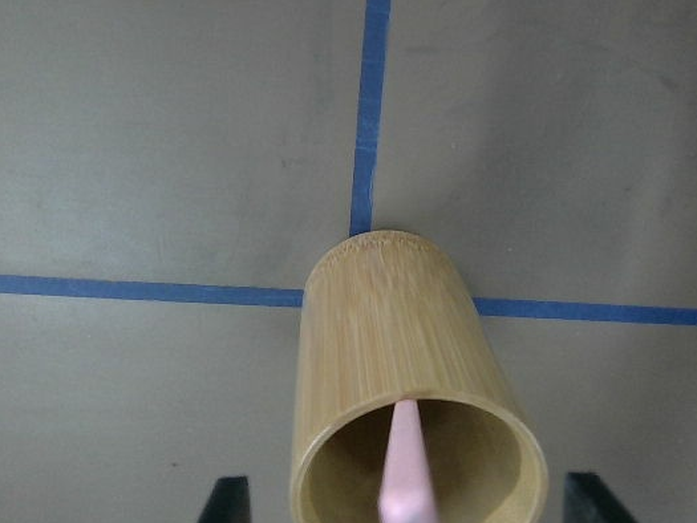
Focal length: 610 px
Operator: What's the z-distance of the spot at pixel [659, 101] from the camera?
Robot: 269 mm.
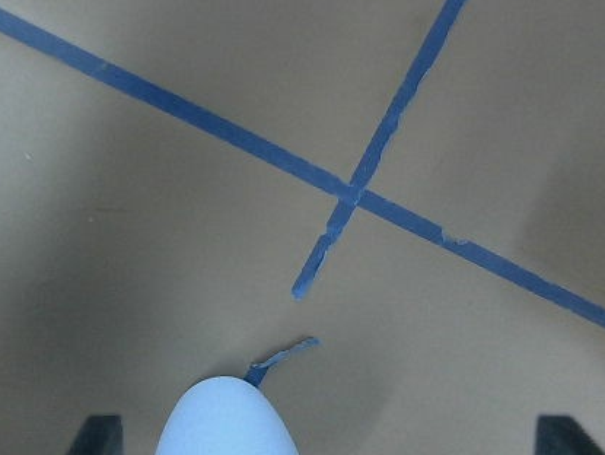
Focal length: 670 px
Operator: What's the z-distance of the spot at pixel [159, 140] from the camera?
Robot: 397 mm.
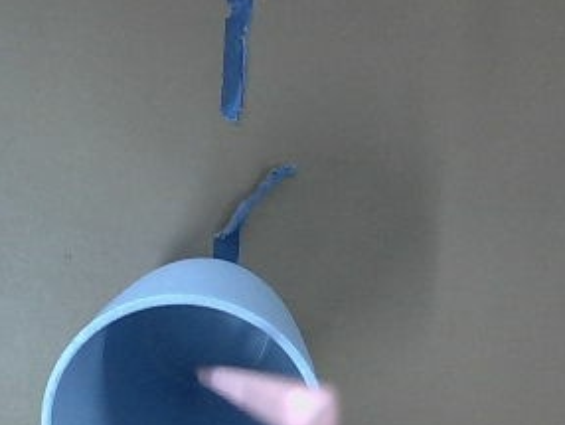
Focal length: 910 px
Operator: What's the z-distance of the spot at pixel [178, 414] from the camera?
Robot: 332 mm.
